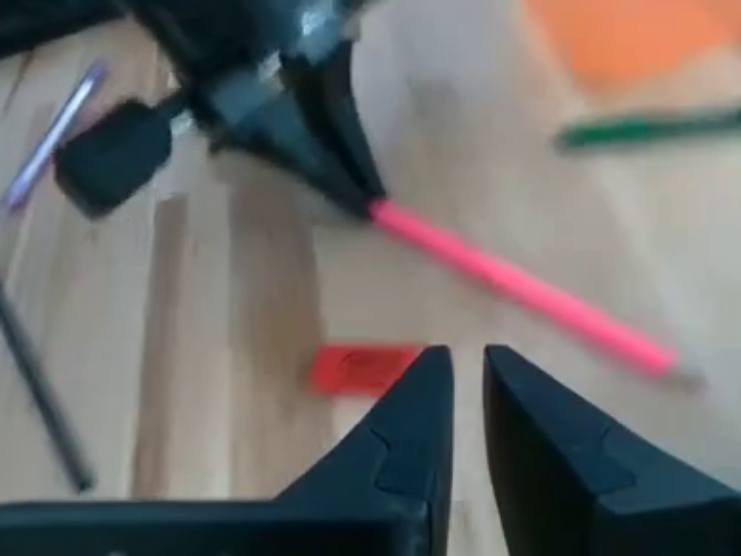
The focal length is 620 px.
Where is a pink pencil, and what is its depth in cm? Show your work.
Location: (512, 281)
Edges: (374, 205), (674, 369)
Apparent size = sqrt((674 - 374)^2 + (369 - 205)^2) = 342 px
Physical size ≈ 14.7 cm
Depth = focal length * physical size / apparent size = 620 * 14.7 / 342 = 26.6 cm
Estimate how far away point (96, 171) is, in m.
0.206
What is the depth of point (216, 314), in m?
0.282
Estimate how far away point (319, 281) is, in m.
0.278
